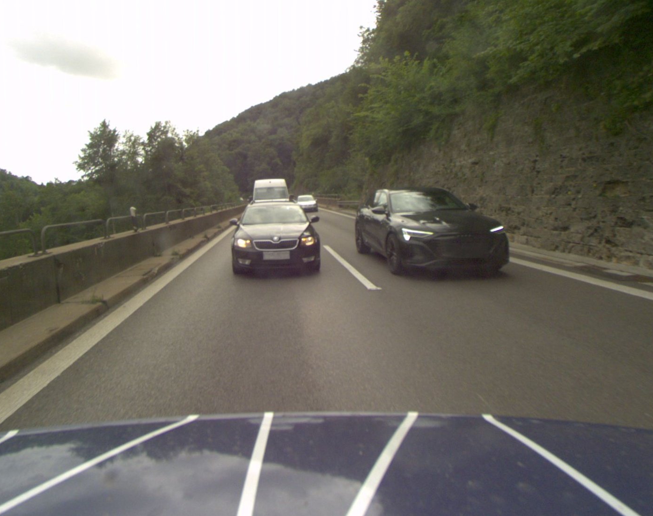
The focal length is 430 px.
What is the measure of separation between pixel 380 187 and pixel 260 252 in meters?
18.5

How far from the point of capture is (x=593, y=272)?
349 inches

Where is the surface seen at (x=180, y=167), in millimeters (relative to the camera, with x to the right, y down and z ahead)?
(-26879, -16270, 73160)

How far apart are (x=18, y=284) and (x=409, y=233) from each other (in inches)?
273

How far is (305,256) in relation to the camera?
31.5 ft

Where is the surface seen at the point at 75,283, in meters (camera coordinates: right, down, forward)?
(-3.96, 0.41, 6.32)

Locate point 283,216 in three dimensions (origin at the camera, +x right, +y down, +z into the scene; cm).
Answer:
(-123, -114, 1141)

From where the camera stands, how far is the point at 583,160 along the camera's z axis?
9.77 metres

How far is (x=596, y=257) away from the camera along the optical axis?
9.08m

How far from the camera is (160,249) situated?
11186 millimetres

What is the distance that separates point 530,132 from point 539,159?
106 centimetres

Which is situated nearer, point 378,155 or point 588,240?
point 588,240

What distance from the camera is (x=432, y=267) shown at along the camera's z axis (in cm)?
959

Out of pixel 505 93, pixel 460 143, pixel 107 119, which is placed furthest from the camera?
pixel 107 119

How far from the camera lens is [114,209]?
7027cm

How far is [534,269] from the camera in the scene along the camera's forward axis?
9.32 m

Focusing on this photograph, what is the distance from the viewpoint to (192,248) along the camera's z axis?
12.9m

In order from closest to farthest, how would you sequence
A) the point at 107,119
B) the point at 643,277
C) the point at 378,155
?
the point at 643,277
the point at 378,155
the point at 107,119

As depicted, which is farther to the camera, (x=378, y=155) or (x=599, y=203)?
(x=378, y=155)

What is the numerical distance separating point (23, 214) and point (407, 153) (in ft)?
229

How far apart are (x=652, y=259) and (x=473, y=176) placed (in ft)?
23.8

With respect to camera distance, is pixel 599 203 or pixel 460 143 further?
pixel 460 143

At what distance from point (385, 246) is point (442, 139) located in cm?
1037
